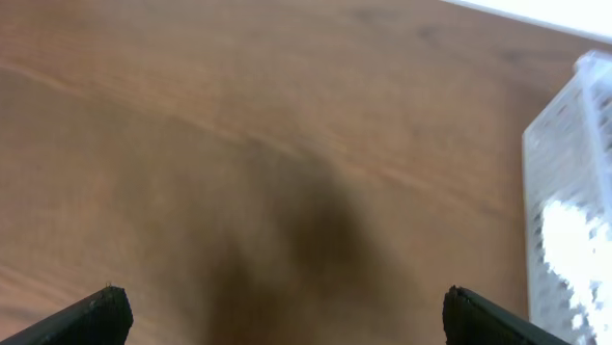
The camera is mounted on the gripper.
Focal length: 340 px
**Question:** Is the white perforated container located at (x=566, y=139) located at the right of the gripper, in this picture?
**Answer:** yes

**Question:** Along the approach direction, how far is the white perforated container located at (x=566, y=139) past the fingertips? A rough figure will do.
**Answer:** 8 in

